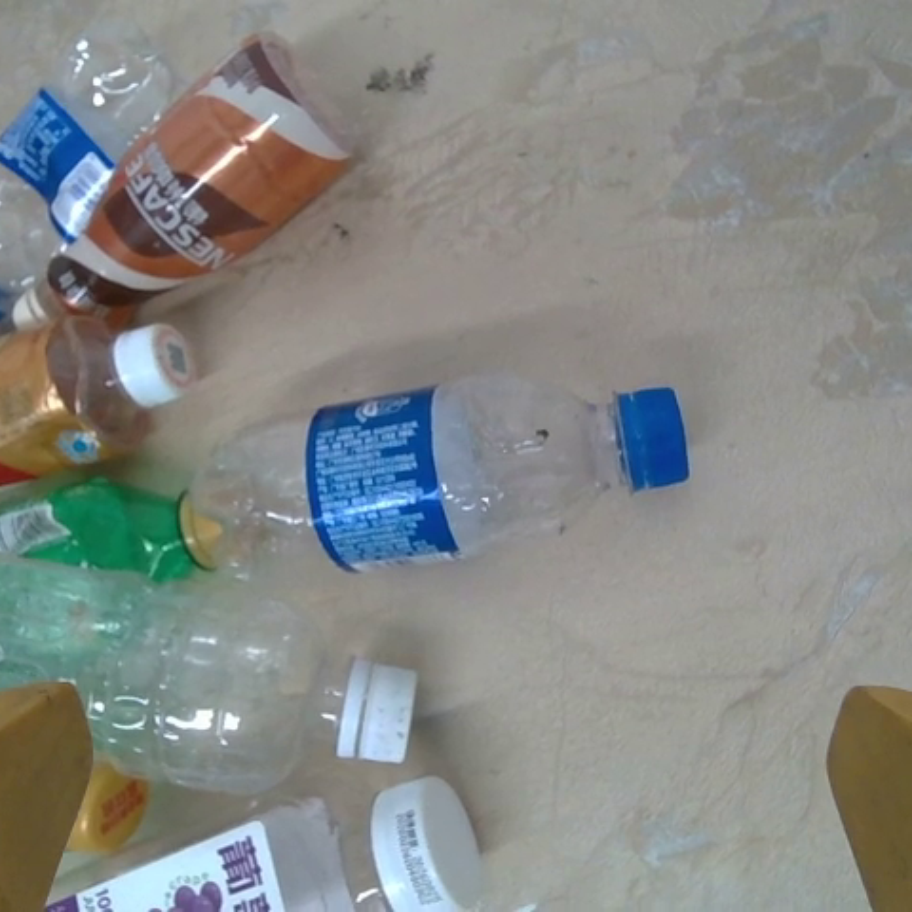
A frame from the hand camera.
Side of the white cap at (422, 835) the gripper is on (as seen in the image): right
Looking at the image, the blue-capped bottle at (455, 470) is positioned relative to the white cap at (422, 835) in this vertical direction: up.
